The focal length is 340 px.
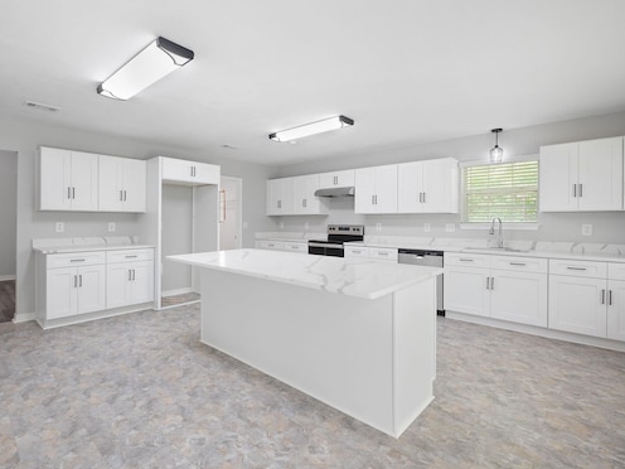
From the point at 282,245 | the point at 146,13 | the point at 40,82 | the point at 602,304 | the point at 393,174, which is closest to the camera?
the point at 146,13

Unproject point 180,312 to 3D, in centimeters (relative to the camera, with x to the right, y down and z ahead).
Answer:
(-180, 104, 462)

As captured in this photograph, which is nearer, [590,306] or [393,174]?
[590,306]

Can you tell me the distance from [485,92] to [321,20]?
75.3 inches

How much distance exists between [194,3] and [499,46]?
1970mm

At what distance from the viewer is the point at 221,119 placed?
3.90 meters

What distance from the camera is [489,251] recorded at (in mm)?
4250

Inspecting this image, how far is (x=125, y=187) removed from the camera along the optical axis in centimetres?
460

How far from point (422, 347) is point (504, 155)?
3300 mm

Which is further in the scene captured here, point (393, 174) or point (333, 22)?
point (393, 174)

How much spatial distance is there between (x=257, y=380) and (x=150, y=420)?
82cm

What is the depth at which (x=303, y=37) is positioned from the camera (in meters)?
2.18

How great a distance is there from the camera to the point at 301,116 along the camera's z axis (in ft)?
12.6

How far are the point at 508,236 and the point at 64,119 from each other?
5657 millimetres

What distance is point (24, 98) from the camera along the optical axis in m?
3.18

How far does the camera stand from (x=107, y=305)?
422 centimetres

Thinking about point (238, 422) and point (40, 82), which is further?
point (40, 82)

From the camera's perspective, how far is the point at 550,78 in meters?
2.90

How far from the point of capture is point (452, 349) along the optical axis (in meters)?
3.48

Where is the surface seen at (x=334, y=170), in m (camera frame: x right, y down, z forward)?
(0.39, -1.19, 6.36)

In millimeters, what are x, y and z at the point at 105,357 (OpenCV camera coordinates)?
(-1896, 1115, 3080)

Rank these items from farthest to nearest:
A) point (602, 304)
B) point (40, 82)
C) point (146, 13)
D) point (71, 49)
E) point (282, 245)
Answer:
point (282, 245), point (602, 304), point (40, 82), point (71, 49), point (146, 13)

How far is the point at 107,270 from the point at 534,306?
500 cm
